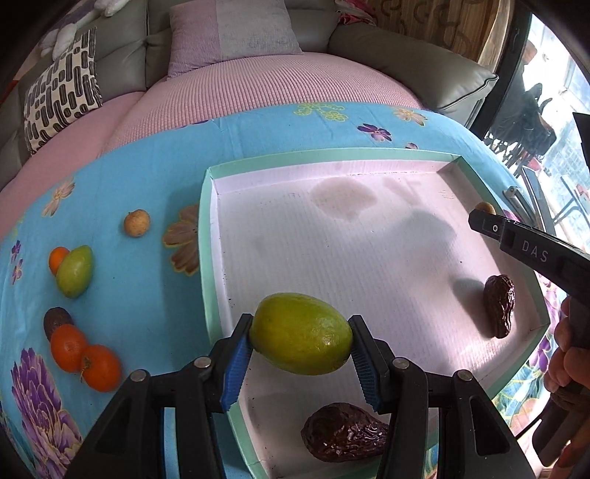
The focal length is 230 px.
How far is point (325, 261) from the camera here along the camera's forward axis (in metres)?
0.160

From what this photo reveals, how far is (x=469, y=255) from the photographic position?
17.2 cm

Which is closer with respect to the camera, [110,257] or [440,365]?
[440,365]

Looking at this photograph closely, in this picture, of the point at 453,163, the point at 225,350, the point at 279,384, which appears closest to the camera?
the point at 225,350

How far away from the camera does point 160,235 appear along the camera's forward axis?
0.553ft

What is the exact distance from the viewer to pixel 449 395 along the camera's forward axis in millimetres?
59

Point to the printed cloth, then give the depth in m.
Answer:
(155, 177), 0.200 m

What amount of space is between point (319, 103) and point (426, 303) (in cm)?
31.4

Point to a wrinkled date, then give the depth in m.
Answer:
[344, 436], 0.082 m

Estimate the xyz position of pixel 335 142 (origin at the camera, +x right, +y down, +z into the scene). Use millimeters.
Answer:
(42, -137, 236)

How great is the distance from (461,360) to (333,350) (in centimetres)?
12.2

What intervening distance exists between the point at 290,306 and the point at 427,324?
0.361ft

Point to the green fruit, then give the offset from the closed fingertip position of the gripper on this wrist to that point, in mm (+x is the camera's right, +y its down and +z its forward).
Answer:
(301, 333), offset (1, -4, -39)

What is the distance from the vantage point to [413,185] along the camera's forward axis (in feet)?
0.681

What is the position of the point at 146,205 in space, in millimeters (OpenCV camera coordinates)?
(-151, -54, 182)

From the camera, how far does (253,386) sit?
11.8cm

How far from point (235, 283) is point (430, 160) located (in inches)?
9.38

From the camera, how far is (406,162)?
0.669 ft

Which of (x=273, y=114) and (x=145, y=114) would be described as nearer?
(x=273, y=114)

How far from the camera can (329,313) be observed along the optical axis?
0.329 feet
